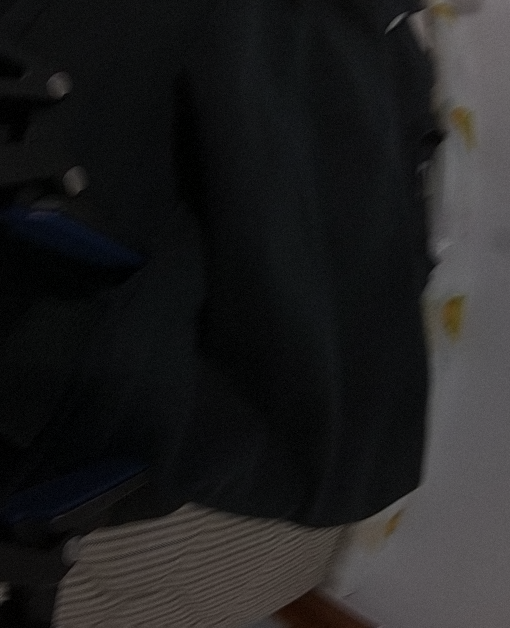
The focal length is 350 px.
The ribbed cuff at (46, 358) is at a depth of 10cm.
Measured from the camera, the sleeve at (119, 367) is 11cm away.
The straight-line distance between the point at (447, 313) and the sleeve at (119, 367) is 35cm.
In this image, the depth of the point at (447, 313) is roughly 35cm.
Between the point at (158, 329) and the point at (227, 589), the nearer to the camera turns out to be the point at (158, 329).
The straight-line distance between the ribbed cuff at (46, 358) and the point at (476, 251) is 43cm.
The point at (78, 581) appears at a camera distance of 14cm.
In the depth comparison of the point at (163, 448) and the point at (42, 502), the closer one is the point at (42, 502).
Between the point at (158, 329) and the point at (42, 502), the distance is 7cm.
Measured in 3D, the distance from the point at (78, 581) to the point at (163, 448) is 13cm.
